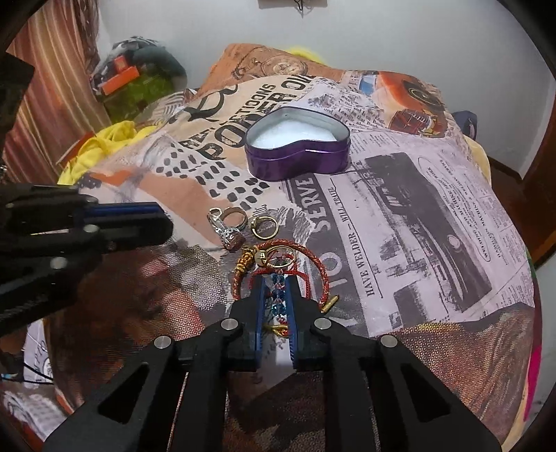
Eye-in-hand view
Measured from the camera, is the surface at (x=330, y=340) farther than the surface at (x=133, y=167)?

No.

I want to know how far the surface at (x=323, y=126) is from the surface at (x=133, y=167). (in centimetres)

20.0 cm.

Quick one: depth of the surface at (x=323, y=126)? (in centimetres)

20.2 cm.

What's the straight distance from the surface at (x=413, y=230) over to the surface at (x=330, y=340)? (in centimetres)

10.9 cm.

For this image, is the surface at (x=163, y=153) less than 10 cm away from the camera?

No.

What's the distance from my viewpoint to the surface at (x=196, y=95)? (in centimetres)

51.0 cm.

